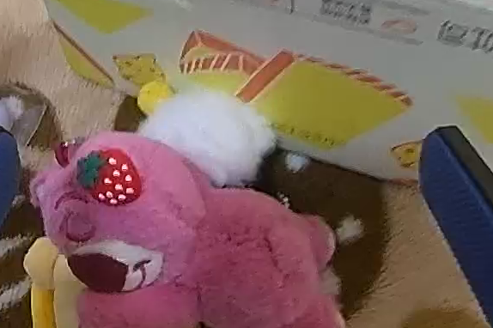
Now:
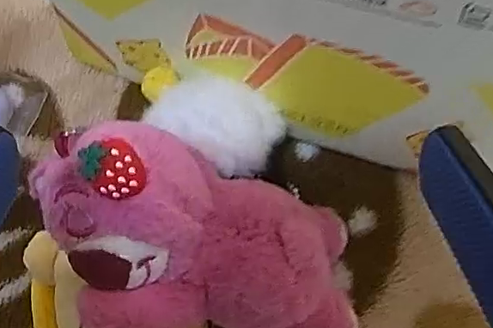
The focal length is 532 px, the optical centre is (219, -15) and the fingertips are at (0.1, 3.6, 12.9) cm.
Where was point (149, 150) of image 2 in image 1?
[145, 160]
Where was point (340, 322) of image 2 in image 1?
[327, 325]
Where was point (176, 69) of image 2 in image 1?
[170, 83]
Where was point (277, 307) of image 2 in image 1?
[266, 309]
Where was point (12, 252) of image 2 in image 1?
[12, 259]
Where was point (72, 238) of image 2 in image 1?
[71, 242]
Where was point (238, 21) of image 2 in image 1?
[230, 37]
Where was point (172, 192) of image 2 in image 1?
[166, 200]
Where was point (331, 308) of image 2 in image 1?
[318, 312]
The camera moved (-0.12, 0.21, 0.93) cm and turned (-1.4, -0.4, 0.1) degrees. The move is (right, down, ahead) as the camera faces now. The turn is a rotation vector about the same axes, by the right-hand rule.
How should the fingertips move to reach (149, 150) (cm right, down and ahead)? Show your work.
Match in image 1: (145, 160)
Lens distortion: small
Corrected for the turn = (145, 160) rotated by (1.4, 0.4, -0.1) degrees = (150, 146)
Shift in y = 146 - 150 = -4 px, too small to triangulate
Depth by eye ≈ 14.3 cm
Right of the camera ≈ -1.9 cm
Down from the camera ≈ 4.6 cm
Offset = (right, down, depth) - fingertips = (-1.9, 4.6, 14.3) - (0.1, 3.6, 12.9) = (-2.0, 1.0, 1.4) cm
Would the fingertips close on that exact spot? maybe
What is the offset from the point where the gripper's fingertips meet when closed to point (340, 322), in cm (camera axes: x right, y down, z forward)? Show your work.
Match in image 1: (327, 325)
Lens distortion: too large to triangulate
Depth by eye ≈ 14.7 cm
Right of the camera ≈ 4.0 cm
Down from the camera ≈ 11.2 cm
Offset = (right, down, depth) - fingertips = (4.0, 11.2, 14.7) - (0.1, 3.6, 12.9) = (3.9, 7.6, 1.8) cm
Would the fingertips close on that exact spot? no
